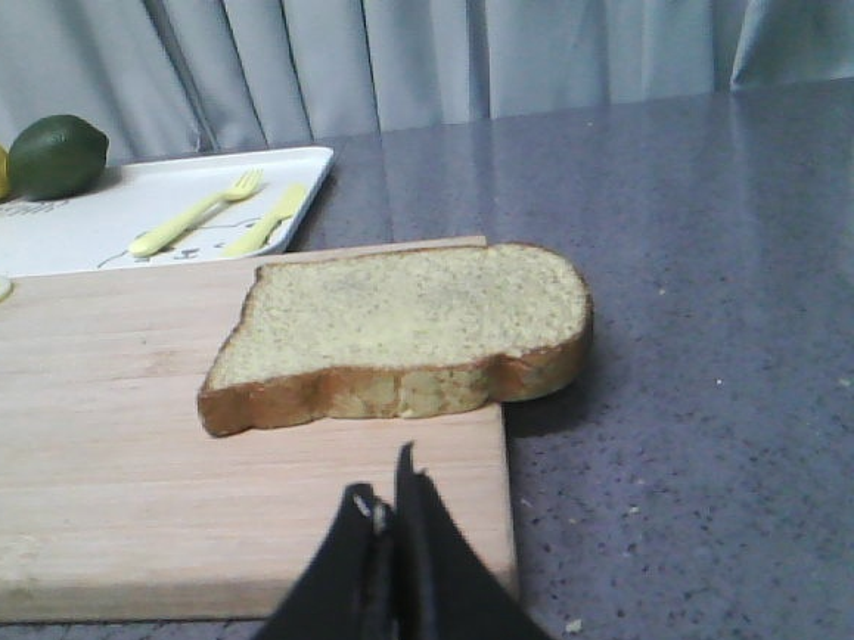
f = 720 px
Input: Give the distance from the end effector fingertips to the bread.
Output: 15.5 cm
